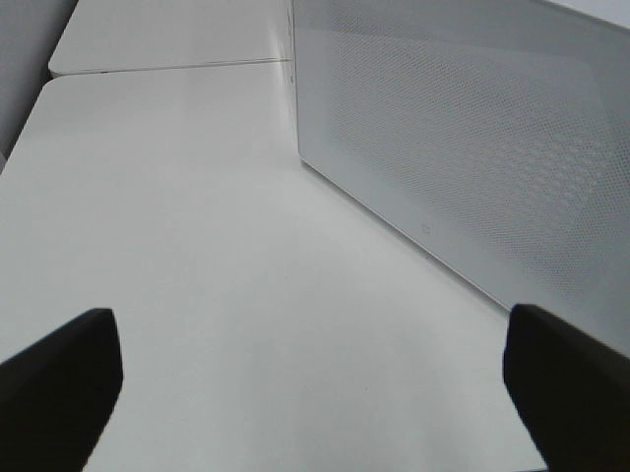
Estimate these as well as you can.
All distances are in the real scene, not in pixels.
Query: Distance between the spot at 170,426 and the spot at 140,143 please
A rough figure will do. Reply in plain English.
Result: In the real scene, the spot at 170,426 and the spot at 140,143 are separated by 336 millimetres, point to point.
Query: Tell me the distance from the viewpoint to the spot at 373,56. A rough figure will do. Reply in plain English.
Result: In camera coordinates, the spot at 373,56 has a depth of 367 millimetres.
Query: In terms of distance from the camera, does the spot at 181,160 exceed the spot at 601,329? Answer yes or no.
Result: yes
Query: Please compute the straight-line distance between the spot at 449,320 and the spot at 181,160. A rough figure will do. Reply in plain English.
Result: The segment joining the spot at 449,320 and the spot at 181,160 has a length of 334 millimetres.
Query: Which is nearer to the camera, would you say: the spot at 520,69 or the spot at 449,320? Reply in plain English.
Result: Of the spot at 520,69 and the spot at 449,320, the camera is closer to the spot at 520,69.
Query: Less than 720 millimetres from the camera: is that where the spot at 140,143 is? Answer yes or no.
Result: yes
